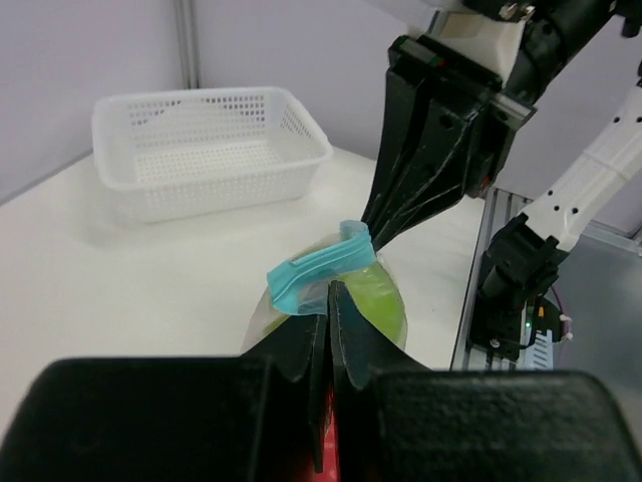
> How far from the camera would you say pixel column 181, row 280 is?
0.546 meters
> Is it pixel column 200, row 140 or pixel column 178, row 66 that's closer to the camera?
pixel column 200, row 140
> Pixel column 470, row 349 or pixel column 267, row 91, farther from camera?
pixel column 267, row 91
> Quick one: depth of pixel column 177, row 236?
0.604 meters
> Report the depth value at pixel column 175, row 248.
0.586 meters
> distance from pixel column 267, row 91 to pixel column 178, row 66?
0.278 meters
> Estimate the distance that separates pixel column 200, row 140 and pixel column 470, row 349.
0.612 meters
